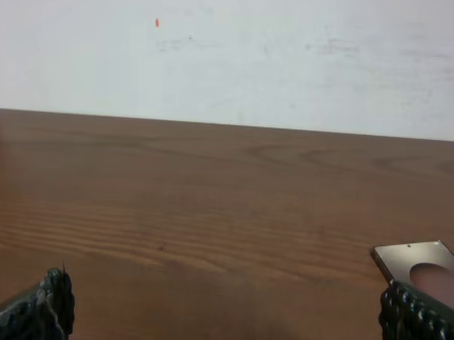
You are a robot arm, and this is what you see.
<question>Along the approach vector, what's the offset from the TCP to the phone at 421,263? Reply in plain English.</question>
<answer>The forward offset of the phone at 421,263 from the gripper's fingertips along the tool axis is 18.8 centimeters.</answer>
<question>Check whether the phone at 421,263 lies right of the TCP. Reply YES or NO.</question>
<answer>YES</answer>
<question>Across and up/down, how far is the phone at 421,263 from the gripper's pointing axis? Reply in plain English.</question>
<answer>The alignment correction needed for the phone at 421,263 in the gripper's own frame is 18.2 centimeters right and 14.5 centimeters down.</answer>
